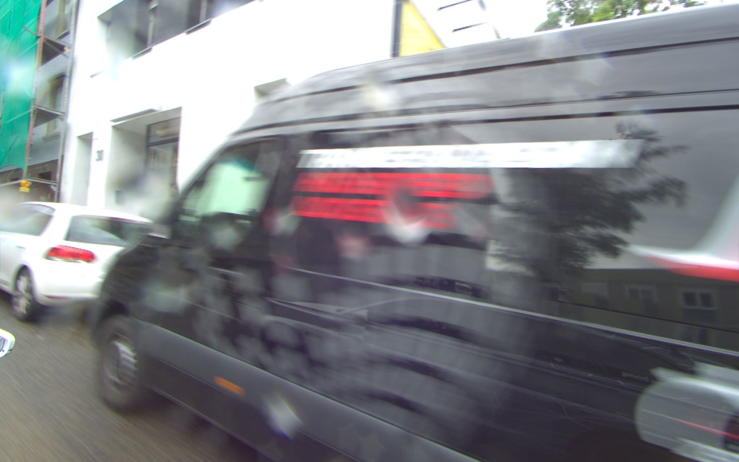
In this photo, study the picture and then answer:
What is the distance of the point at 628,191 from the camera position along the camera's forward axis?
4.41 feet

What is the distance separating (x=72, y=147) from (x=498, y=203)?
544 inches

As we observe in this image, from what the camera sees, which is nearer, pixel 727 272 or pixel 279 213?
pixel 727 272

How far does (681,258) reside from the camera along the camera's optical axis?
113cm

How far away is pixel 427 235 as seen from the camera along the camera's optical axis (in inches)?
65.7

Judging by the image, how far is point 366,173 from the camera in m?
1.98

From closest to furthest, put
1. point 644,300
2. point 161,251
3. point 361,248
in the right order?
point 644,300 < point 361,248 < point 161,251

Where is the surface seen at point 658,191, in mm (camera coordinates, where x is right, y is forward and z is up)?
(983, 1299, 165)

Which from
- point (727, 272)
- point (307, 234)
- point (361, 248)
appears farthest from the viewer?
point (307, 234)

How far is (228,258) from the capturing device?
7.47ft

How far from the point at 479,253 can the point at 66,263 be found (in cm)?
513

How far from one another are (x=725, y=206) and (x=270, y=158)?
215 cm

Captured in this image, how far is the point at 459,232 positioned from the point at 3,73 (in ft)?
56.6

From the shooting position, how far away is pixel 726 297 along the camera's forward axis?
3.82 ft

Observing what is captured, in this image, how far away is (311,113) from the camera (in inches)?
87.6

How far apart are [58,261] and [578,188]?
5615 millimetres

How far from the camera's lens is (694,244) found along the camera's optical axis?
1.24m

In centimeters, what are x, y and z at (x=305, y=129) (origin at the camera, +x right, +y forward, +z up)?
(-38, 220, 62)

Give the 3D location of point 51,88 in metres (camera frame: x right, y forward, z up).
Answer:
(-10.91, 12.95, 5.02)

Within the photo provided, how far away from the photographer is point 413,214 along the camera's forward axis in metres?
1.73

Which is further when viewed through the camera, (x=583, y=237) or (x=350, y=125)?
(x=350, y=125)

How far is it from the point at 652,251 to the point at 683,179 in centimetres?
27
